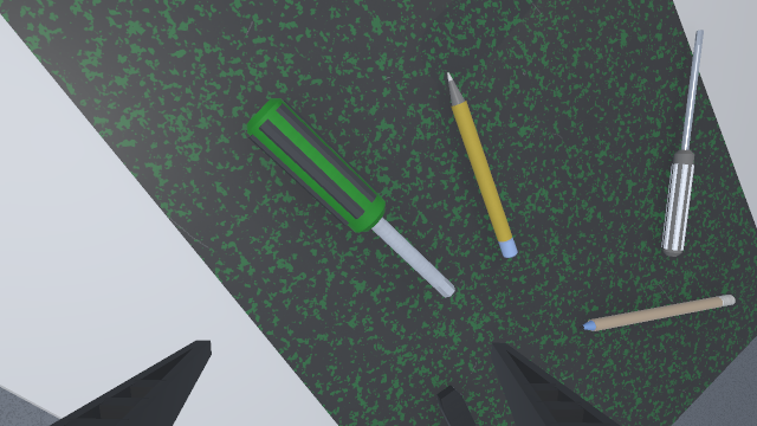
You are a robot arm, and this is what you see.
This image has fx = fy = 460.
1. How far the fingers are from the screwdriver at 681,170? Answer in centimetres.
29.4 centimeters
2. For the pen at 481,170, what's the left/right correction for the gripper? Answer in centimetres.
Right 6.6 centimeters
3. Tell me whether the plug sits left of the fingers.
No
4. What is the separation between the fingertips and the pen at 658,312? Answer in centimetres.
29.0 centimeters
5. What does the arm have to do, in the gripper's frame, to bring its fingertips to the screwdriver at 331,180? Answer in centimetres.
Left 1.5 centimeters / up 2.7 centimeters / forward 10.8 centimeters
